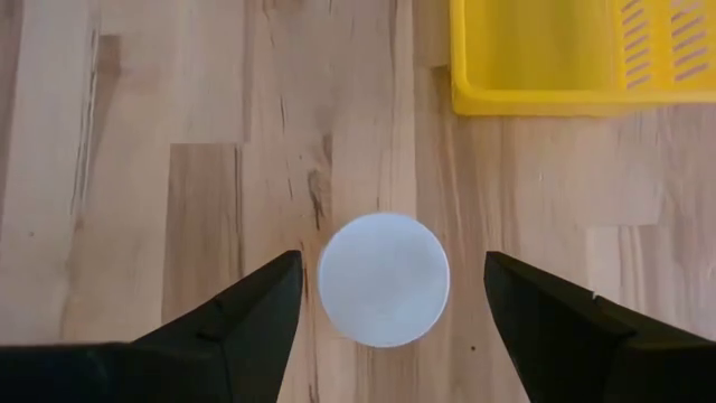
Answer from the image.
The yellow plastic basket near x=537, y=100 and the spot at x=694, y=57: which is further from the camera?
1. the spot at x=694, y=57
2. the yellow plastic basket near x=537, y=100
1. the spot at x=694, y=57

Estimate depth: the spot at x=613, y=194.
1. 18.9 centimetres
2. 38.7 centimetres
1. 18.9 centimetres

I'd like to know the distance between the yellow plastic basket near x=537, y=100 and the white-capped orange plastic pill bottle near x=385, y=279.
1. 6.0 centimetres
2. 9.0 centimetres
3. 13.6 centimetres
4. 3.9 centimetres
2. 9.0 centimetres

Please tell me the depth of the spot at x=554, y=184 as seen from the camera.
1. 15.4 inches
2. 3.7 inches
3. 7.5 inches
3. 7.5 inches

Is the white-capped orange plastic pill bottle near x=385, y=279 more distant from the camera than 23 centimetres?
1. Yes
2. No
2. No

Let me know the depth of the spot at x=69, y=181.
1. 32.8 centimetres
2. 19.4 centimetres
2. 19.4 centimetres

